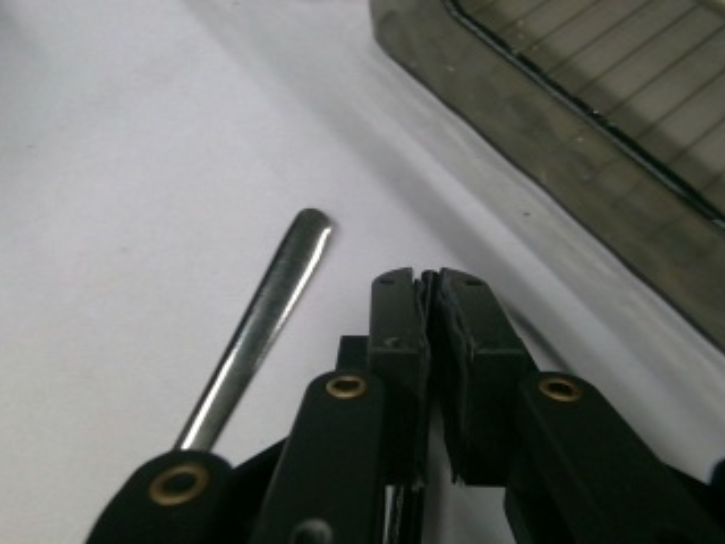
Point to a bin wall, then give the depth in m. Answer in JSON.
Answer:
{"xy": [624, 216], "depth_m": 0.103}

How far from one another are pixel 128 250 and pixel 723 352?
0.474 feet

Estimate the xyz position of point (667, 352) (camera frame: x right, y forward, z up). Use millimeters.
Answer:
(67, 105, -18)

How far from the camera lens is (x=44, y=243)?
0.444 feet

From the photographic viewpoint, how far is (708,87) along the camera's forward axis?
0.130 m

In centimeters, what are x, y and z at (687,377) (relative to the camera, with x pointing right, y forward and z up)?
(7.0, 10.3, -2.3)

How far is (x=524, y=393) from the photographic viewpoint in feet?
0.209

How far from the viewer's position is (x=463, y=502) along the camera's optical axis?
0.317 feet

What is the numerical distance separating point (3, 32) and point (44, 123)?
4.8 cm

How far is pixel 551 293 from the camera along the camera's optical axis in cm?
11.4

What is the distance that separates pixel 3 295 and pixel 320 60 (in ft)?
0.358

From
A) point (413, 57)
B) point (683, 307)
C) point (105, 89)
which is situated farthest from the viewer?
point (105, 89)

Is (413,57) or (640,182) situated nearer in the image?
(640,182)

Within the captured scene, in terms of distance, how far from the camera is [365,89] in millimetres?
143

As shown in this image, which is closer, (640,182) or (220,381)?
(640,182)

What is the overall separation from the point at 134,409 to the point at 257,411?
0.029 meters

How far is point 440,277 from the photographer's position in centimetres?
9.6

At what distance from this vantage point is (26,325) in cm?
12.6
